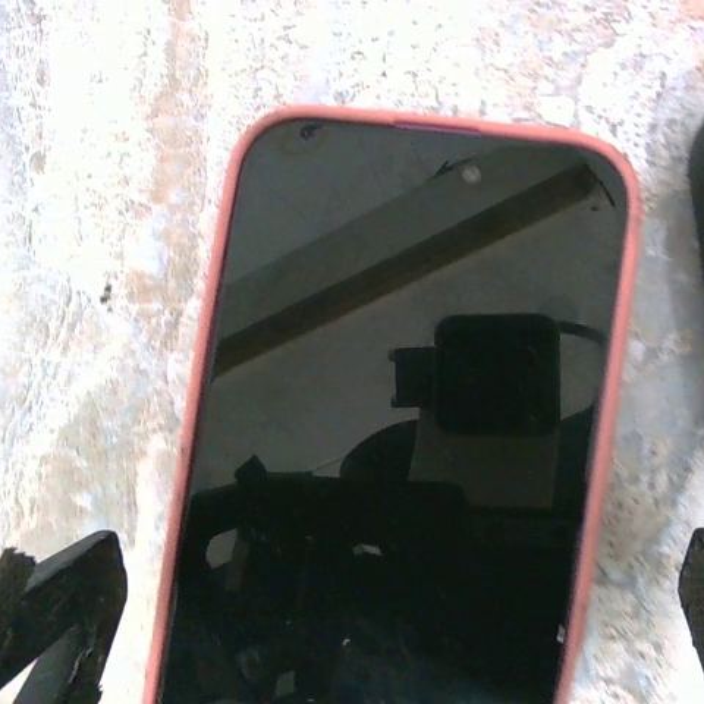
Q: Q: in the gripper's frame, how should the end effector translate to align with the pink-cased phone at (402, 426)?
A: Left: 0.1 centimeters; up: 1.8 centimeters
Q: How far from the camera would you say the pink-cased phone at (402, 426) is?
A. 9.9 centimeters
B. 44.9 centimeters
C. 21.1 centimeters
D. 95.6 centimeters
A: A.
